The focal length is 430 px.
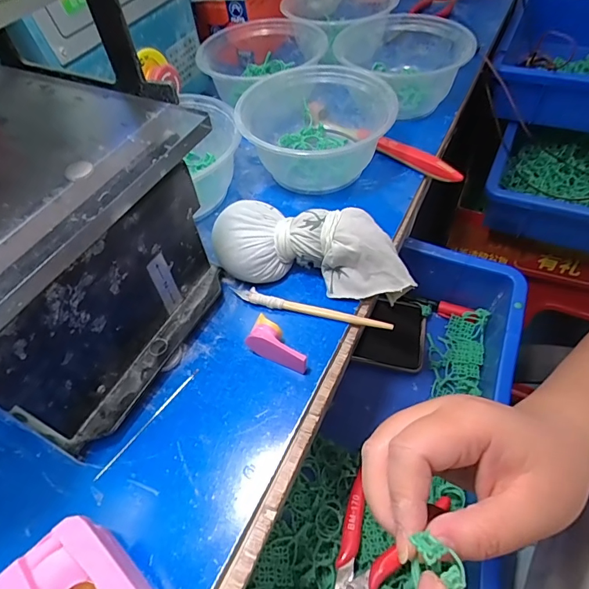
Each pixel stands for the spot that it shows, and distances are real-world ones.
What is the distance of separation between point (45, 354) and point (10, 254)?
0.249ft

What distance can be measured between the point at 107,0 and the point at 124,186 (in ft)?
0.28

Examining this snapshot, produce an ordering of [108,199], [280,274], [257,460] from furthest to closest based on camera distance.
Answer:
[280,274] → [257,460] → [108,199]

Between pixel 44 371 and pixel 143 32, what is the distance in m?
0.33

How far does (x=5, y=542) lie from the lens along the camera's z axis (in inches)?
9.33

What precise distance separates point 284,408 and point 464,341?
24.6 cm

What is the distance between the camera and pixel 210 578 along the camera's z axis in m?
0.22

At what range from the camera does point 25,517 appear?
0.24 metres

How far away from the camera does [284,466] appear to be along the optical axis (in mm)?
253

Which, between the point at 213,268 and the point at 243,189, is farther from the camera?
the point at 243,189

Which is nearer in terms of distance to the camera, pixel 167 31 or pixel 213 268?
pixel 213 268

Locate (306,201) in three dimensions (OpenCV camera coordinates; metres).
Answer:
(0.011, -0.084, 0.386)

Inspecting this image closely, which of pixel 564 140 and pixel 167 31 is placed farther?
pixel 564 140

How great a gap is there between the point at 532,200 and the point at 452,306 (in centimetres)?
18.5

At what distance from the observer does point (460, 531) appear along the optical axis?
17.3 centimetres

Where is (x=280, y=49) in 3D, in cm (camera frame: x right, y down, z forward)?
(-1.6, -28.1, 48.9)

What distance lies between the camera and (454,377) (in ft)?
1.38

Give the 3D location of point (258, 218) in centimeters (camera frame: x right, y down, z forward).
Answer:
(-2.7, -5.5, 31.2)

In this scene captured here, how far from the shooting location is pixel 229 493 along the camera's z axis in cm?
24.3

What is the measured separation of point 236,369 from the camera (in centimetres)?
28.9

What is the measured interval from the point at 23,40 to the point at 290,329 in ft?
0.93

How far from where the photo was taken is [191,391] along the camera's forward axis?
0.28 m

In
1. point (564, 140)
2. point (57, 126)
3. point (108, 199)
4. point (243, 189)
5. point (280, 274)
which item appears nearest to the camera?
point (108, 199)
